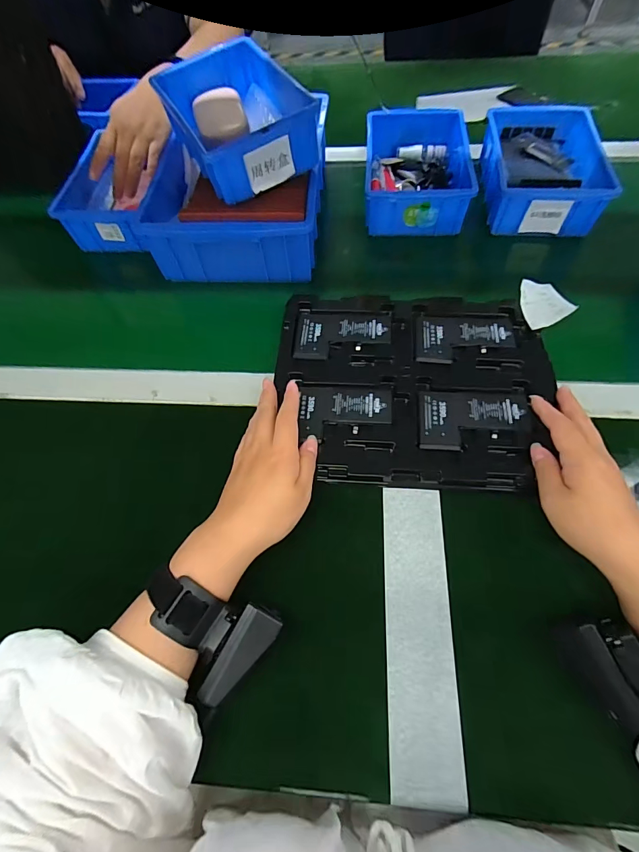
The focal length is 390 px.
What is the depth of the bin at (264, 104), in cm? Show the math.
Edges: (212, 48), (280, 184)
Real size ≈ 17.9 cm
Size in pixels = sqrt((280 - 212)^2 + (184 - 48)^2) = 152 px
Depth = focal length * real size / size in pixels = 390 * 17.9 / 152 = 45.9 cm
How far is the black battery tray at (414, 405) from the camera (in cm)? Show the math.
Edges: (275, 389), (557, 389)
Real size ≈ 28.1 cm
Size in pixels = 557 - 275 = 282 px
Depth = focal length * real size / size in pixels = 390 * 28.1 / 282 = 38.9 cm
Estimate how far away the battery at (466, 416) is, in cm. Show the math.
Edges: (419, 421), (531, 421)
Real size ≈ 10.6 cm
Size in pixels = 531 - 419 = 112 px
Depth = focal length * real size / size in pixels = 390 * 10.6 / 112 = 36.9 cm
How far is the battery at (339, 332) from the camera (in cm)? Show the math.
Edges: (295, 335), (390, 335)
Real size ≈ 10.3 cm
Size in pixels = 390 - 295 = 95 px
Depth = focal length * real size / size in pixels = 390 * 10.3 / 95 = 42.3 cm
